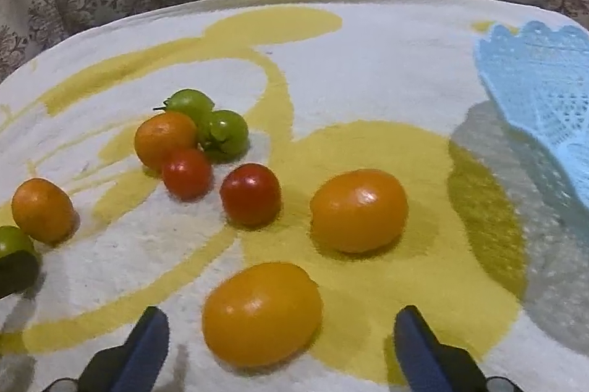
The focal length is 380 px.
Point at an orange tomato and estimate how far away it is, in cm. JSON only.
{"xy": [263, 316], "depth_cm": 12.1}
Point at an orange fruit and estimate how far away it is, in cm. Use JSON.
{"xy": [360, 210], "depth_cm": 15.0}
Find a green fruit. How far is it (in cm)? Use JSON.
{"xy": [2, 241], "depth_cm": 16.3}
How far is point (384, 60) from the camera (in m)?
0.28
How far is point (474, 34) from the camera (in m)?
0.28
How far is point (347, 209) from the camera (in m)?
0.15
